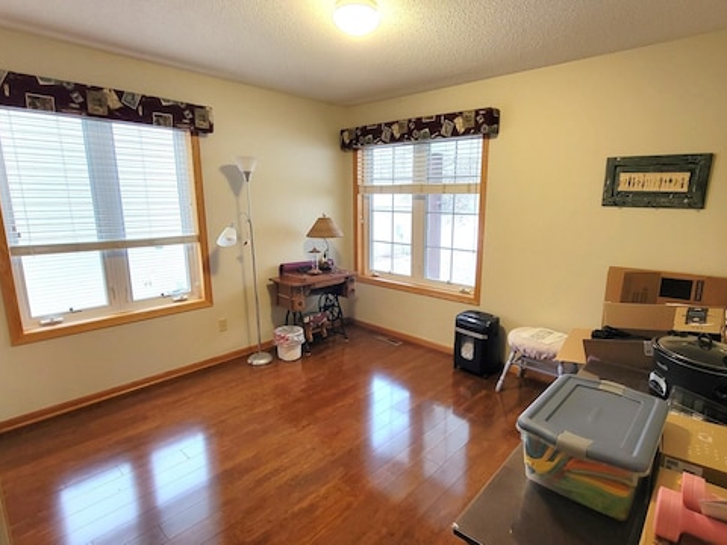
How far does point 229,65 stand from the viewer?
2.88 metres

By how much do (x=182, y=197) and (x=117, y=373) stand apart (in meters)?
1.42

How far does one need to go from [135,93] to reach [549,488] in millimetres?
3302

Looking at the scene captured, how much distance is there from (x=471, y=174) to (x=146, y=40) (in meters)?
2.50

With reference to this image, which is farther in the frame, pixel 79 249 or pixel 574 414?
pixel 79 249

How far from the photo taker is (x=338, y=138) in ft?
13.5

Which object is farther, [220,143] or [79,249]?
[220,143]

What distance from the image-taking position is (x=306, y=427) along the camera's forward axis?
8.12 ft

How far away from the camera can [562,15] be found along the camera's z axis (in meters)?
1.92

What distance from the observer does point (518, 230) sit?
2.96 metres

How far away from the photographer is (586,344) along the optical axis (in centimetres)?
170

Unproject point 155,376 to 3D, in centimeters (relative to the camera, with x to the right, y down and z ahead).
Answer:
(-164, 82, 310)

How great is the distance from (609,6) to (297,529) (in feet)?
9.54

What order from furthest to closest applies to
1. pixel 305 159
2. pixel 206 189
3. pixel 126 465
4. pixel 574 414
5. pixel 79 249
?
1. pixel 305 159
2. pixel 206 189
3. pixel 79 249
4. pixel 126 465
5. pixel 574 414

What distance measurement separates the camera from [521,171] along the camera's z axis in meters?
2.88

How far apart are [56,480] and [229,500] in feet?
3.17

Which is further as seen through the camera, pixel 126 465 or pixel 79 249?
pixel 79 249

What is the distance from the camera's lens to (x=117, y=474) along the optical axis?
2105 millimetres

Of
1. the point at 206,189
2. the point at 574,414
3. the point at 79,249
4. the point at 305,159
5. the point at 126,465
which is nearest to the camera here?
the point at 574,414

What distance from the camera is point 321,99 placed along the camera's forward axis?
3818 millimetres

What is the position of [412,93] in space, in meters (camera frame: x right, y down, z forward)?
(0.47, -1.67, 3.49)

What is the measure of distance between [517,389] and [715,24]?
8.36 feet

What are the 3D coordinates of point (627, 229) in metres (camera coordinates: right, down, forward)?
(1.77, -0.29, 2.42)
